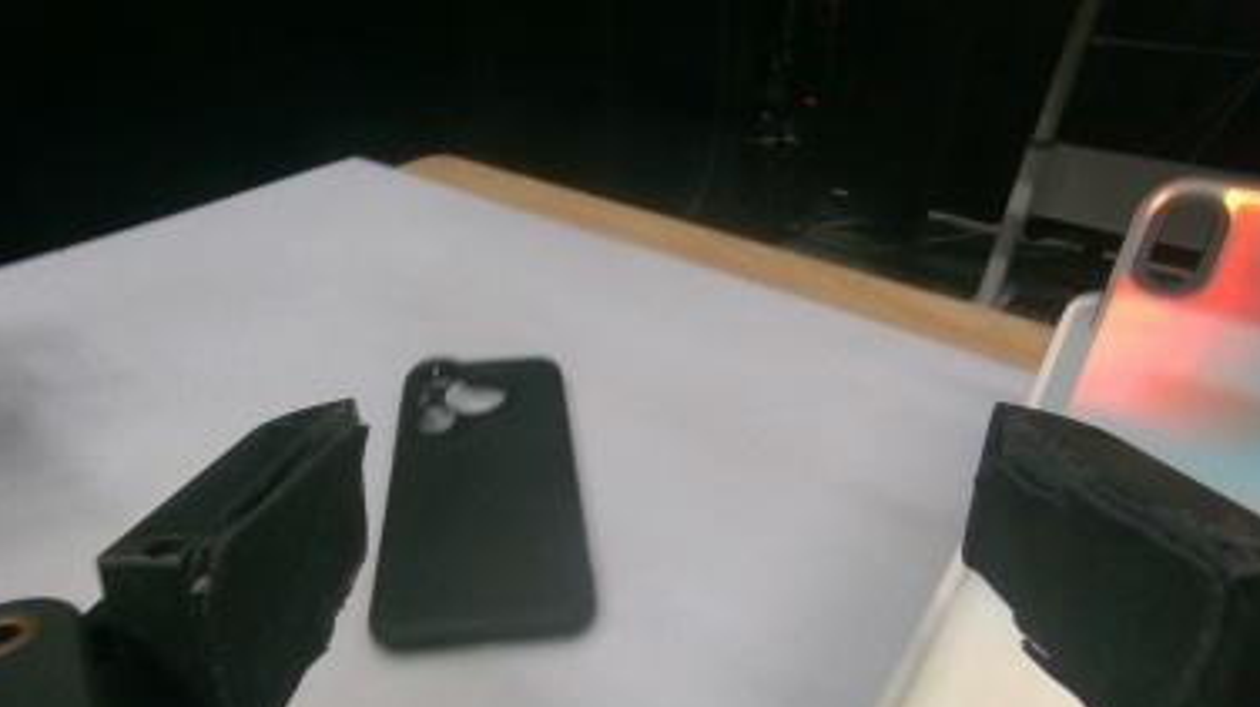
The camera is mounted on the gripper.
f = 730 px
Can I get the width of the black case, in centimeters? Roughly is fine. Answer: That'd be about 8 centimeters.
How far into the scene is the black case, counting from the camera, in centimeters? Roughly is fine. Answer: I'd estimate 29 centimeters.
